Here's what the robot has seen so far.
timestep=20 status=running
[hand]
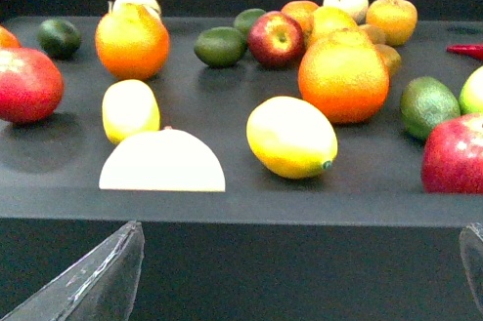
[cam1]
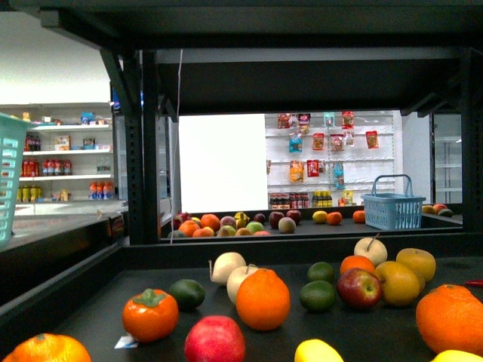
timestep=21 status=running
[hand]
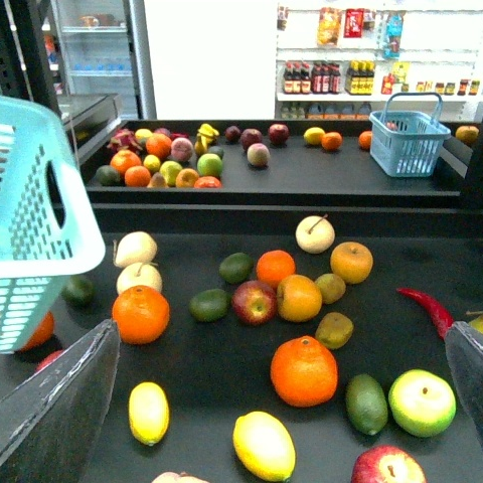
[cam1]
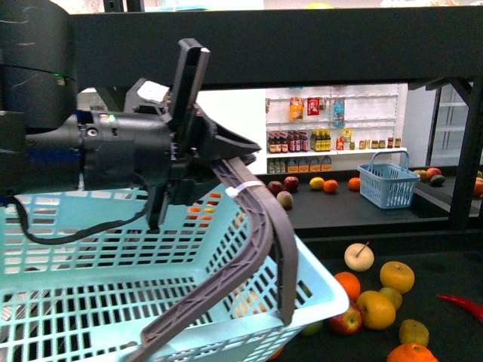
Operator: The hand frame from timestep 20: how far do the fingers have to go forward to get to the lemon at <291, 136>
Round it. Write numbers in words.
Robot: twenty centimetres
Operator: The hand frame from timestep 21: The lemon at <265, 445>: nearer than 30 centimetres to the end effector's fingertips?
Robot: no
